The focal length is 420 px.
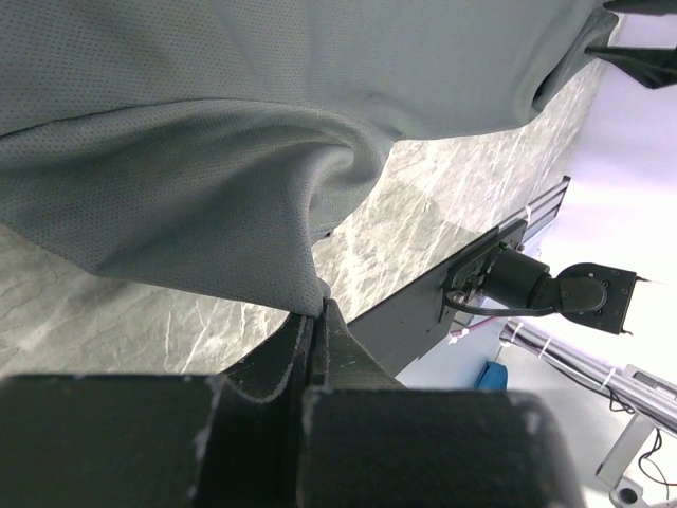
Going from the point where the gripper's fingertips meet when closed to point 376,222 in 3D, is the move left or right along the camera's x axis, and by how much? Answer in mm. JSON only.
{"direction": "right", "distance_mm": 32}

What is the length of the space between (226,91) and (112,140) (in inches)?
1.73

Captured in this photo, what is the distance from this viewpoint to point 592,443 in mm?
750

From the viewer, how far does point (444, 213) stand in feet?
1.150

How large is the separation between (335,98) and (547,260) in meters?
0.665

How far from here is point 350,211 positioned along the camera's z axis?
0.236 meters

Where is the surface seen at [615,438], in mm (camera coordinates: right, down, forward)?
(492, 322, 723)

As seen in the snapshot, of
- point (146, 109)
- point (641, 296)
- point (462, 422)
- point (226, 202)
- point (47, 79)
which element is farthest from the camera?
point (641, 296)

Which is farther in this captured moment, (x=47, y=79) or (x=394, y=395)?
(x=47, y=79)

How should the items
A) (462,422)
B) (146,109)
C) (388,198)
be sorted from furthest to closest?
(388,198), (146,109), (462,422)

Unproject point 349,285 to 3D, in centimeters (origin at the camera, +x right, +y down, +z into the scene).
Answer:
(0.9, 1.9, 28.4)

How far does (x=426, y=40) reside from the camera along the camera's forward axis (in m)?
0.227

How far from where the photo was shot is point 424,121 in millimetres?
258

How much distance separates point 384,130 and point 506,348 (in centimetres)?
72.5

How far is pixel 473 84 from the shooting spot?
284 millimetres

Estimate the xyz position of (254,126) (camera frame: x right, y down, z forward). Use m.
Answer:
(-0.033, -0.052, 0.166)

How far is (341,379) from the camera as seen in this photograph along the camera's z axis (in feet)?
0.258

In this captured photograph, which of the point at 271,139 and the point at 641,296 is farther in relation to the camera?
the point at 641,296

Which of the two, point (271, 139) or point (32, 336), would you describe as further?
point (271, 139)

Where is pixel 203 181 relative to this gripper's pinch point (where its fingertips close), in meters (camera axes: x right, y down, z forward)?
(-0.045, -0.046, 0.007)

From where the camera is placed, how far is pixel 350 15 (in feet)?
0.586

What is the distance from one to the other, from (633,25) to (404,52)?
518mm

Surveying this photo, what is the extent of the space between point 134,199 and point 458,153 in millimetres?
253

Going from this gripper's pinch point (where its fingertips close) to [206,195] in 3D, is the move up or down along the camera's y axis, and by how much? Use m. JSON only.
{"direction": "up", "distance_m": 0.041}

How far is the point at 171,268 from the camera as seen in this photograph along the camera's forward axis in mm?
146

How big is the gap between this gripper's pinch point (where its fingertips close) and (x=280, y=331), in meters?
0.042
